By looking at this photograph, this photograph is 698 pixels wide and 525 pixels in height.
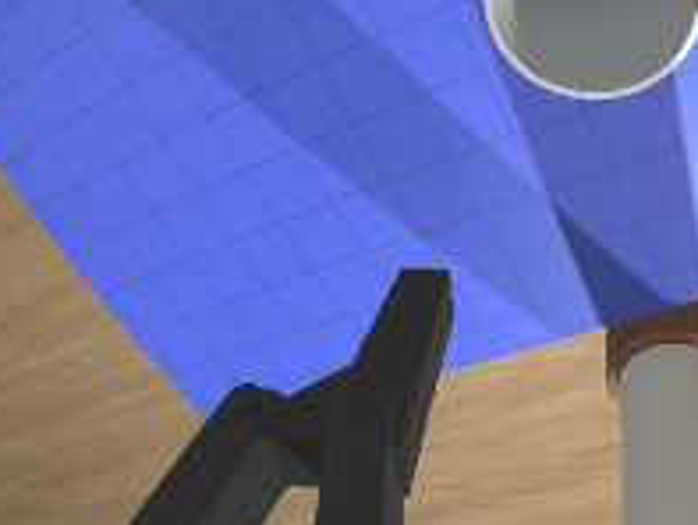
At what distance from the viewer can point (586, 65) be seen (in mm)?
347

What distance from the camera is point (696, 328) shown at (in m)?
0.512

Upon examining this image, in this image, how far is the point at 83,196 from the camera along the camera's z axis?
23.31 inches

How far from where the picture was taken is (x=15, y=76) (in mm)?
543

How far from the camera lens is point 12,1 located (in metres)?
0.507

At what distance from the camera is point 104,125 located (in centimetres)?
54.8
